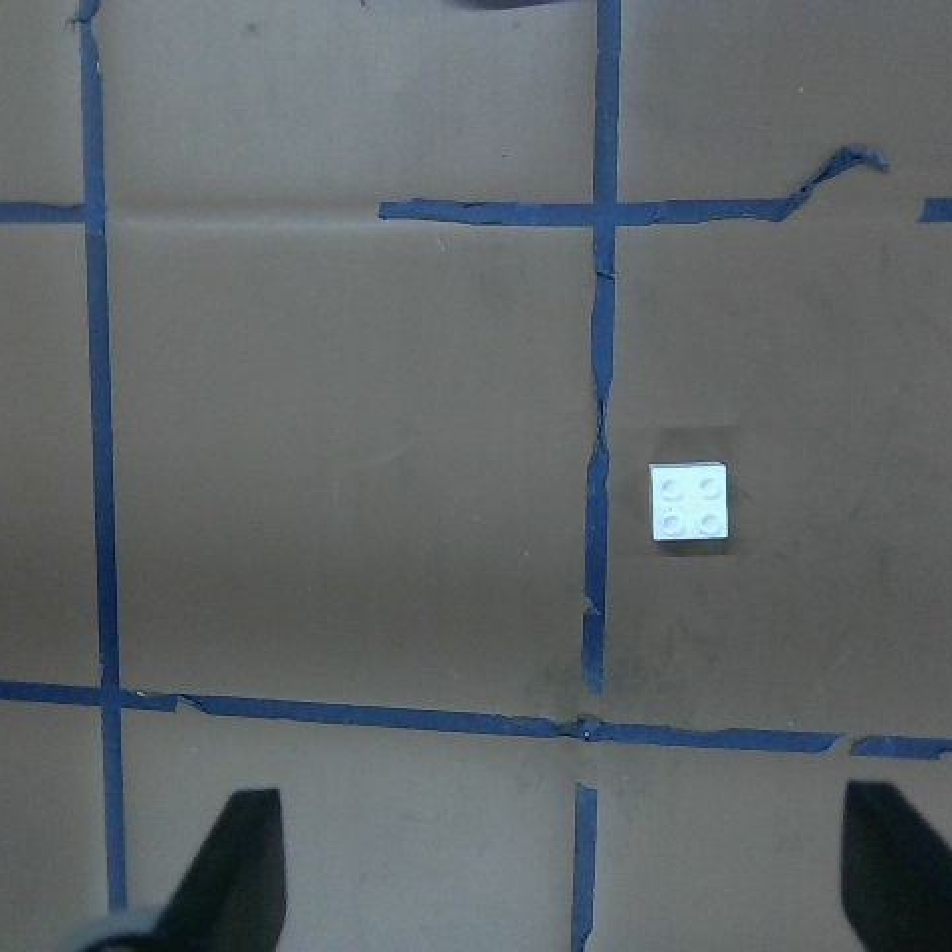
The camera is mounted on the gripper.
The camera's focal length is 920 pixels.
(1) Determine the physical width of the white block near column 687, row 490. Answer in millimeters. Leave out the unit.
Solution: 32
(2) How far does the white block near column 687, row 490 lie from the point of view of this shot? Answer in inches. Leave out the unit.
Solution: 15.7
